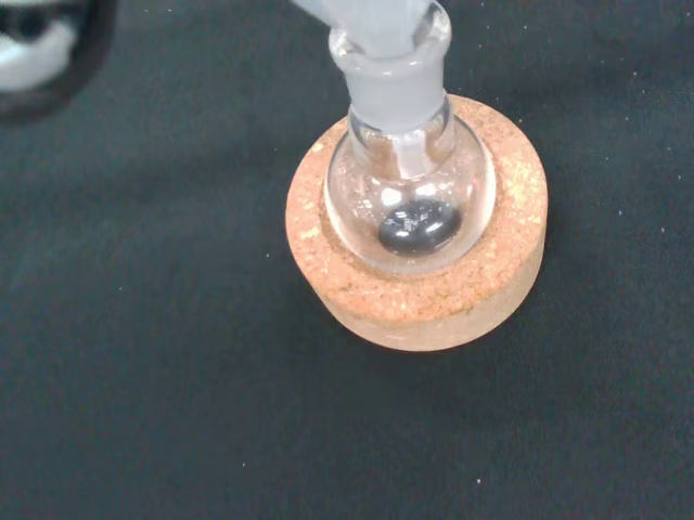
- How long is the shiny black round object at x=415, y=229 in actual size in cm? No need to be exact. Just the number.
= 2
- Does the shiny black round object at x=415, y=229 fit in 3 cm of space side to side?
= Yes
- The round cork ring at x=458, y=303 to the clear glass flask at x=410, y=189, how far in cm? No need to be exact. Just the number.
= 3
